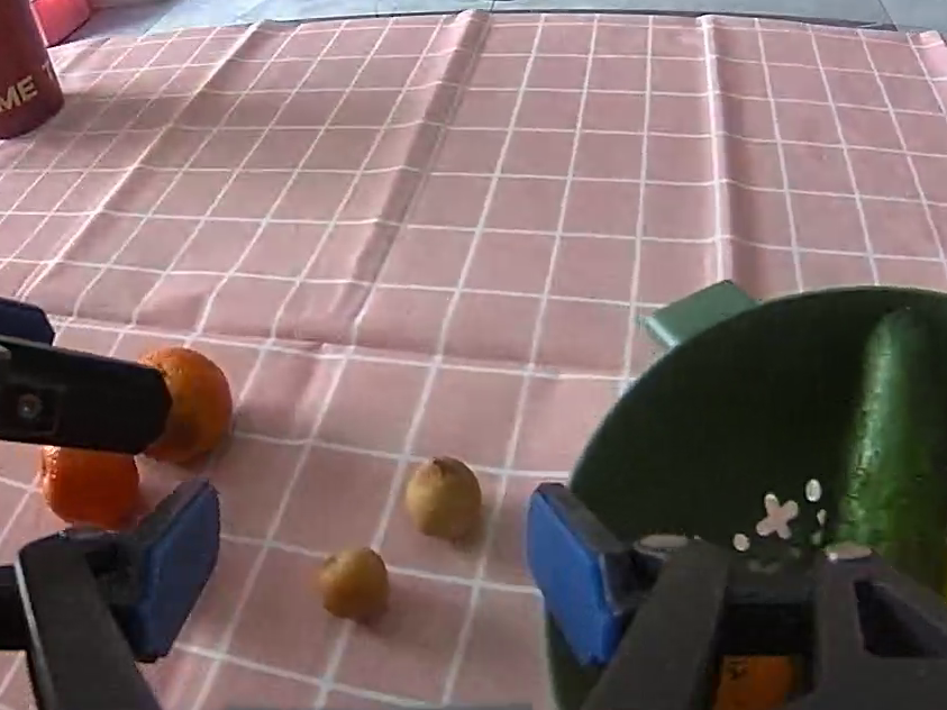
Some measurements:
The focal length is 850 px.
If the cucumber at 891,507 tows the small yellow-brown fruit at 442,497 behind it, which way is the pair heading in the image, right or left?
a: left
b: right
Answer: b: right
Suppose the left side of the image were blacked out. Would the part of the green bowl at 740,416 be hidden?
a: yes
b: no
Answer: b: no
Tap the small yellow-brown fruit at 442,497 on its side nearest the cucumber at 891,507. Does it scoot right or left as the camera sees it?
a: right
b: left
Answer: b: left
